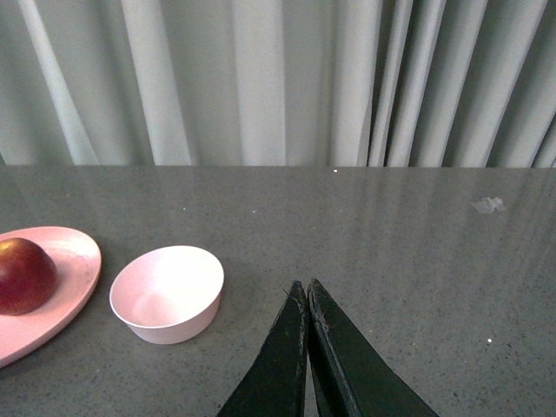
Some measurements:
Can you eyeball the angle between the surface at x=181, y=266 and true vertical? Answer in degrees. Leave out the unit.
29

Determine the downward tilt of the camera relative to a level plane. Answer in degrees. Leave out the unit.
32

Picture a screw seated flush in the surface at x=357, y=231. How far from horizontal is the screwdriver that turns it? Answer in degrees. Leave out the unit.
90

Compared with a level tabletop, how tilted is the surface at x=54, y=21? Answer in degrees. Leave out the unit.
87

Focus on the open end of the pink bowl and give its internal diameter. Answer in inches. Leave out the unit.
4.5

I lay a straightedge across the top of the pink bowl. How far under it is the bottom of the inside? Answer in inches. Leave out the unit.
1.5

